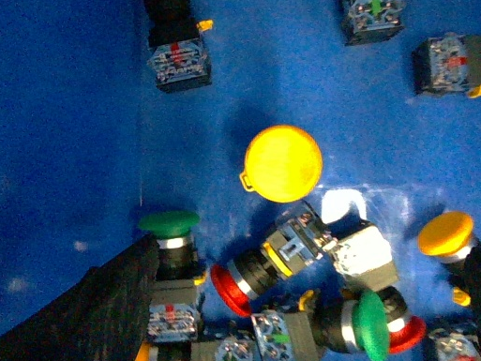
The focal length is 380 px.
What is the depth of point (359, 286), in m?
0.226
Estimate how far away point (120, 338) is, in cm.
8.0
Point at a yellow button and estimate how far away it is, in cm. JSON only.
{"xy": [283, 164], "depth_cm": 18.1}
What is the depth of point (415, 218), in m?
0.253
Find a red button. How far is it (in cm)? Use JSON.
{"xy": [258, 272], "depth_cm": 22.1}
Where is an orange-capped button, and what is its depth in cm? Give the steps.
Location: (445, 234)
Edges: (423, 252), (471, 216)
Apparent size = sqrt((471 - 423)^2 + (252 - 216)^2) = 60 px
Physical size ≈ 3.6 cm
Distance from the camera = focal length * physical size / apparent size = 380 * 3.6 / 60 = 22.8 cm
